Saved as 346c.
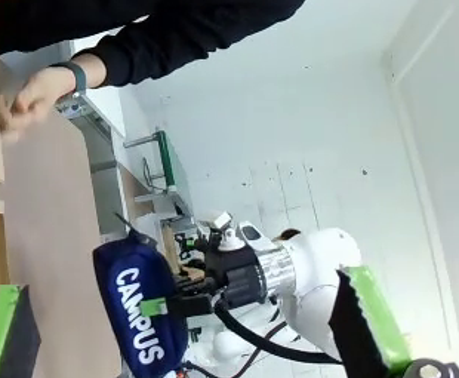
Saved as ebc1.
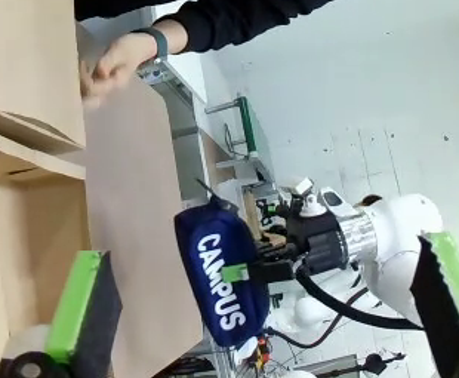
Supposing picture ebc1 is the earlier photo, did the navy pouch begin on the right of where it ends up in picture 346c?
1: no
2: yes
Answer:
2
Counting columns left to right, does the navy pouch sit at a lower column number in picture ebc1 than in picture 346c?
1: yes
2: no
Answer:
2
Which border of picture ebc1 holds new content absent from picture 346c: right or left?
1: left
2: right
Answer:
1
